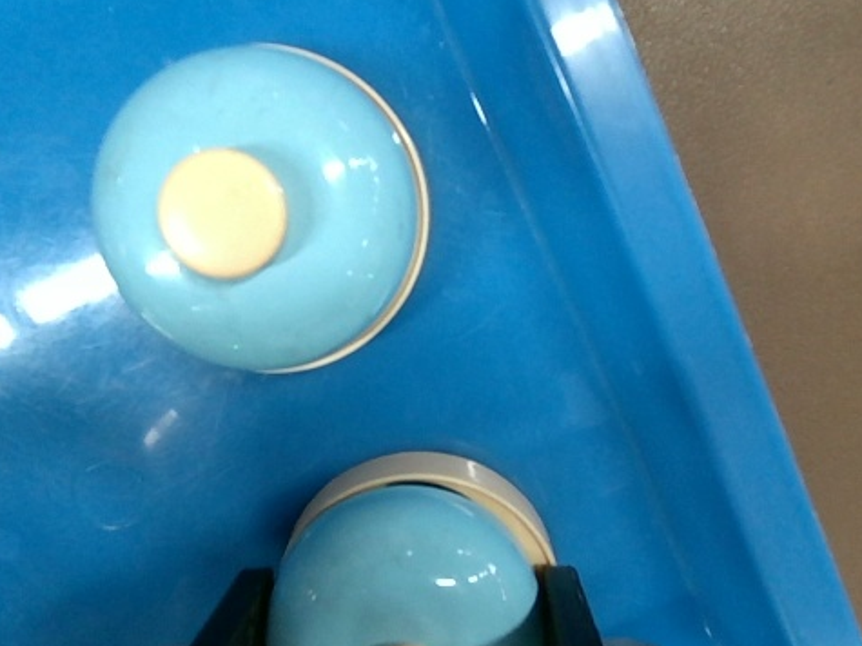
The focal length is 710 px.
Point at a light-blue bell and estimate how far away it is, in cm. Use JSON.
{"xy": [403, 621], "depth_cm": 12.6}
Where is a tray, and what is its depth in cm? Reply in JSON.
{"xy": [650, 269], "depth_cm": 12.4}
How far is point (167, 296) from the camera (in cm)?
11.7
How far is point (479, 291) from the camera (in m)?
0.154
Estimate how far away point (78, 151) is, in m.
0.147
